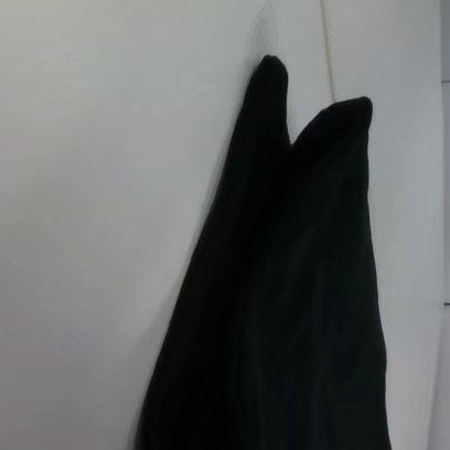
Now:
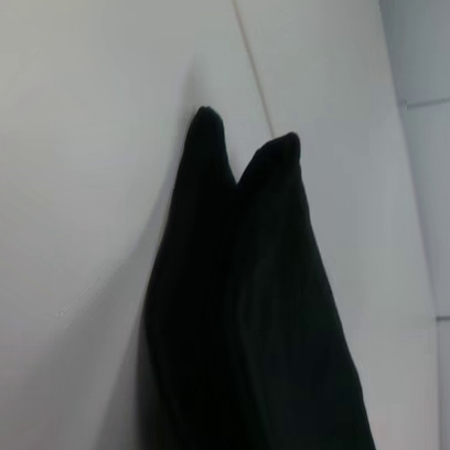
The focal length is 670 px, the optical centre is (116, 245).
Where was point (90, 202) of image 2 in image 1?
[134, 36]
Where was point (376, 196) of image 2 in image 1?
[412, 160]
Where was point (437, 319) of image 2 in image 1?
[445, 304]
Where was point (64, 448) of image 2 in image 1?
[70, 309]
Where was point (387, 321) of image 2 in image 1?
[403, 290]
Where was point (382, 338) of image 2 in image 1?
[396, 305]
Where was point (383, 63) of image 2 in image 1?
[436, 25]
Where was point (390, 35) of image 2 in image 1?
[446, 0]
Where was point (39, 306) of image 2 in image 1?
[61, 133]
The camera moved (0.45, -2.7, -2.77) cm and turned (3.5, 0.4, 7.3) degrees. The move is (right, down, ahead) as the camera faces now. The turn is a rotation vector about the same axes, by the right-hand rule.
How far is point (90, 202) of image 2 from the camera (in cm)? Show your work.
Match in image 1: (134, 36)
Lens distortion: small
Without the rotation = (134, 36) rotated by (-3.5, -0.4, -7.3) degrees = (105, 80)
Disparity in y = 80 − 202 = -122 px
Pixels from centre = 80 − 245 = -165 px
Depth = (focal length × move down − pixels from centre × move ahead) ÷ disparity = (670 × (-2.7) − (-165) × (-2.77)) ÷ (-122) = (-1809 − 457.05) ÷ (-122) = -2266.05 ÷ (-122) = 18.6 cm
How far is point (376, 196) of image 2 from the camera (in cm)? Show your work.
Match in image 1: (412, 160)
Lens distortion: small
Without the rotation = (412, 160) rotated by (-3.5, -0.4, -7.3) degrees = (394, 165)
Disparity in y = 165 − 196 = -31 px
Pixels from centre = 165 − 245 = -80 px
Depth = (focal length × move down − pixels from centre × move ahead) ÷ disparity = (670 × (-2.7) − (-80) × (-2.77)) ÷ (-31) = (-1809 − 221.6) ÷ (-31) = -2030.6 ÷ (-31) = 65.5 cm
